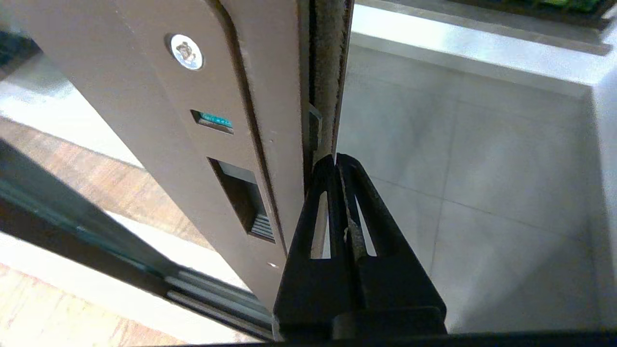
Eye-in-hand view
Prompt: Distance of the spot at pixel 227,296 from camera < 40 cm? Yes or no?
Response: No

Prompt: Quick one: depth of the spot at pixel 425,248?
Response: 118.3 cm

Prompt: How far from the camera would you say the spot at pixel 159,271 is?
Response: 104.6 cm

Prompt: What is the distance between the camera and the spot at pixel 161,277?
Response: 107.7 cm

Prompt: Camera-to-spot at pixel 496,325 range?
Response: 106.7 cm

